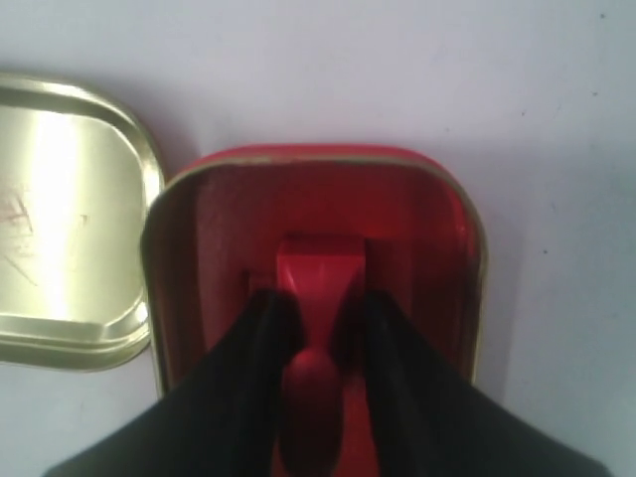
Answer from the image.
The spot at pixel (54, 261) has a depth from the camera of 15cm.
distance from the spot at pixel (539, 222) to the spot at pixel (294, 268) is roughly 8cm
The distance from the red stamp @ (321, 270) to the spot at pixel (206, 225) is 4cm.
The z-distance from the camera to the red stamp @ (321, 270) is 11cm.
From the lens, the spot at pixel (41, 94) is about 14cm away.
From the viewpoint of this photo, the spot at pixel (206, 225) is 13cm away.
The depth of the spot at pixel (294, 268) is 11cm.
The spot at pixel (539, 222) is at a depth of 14cm.
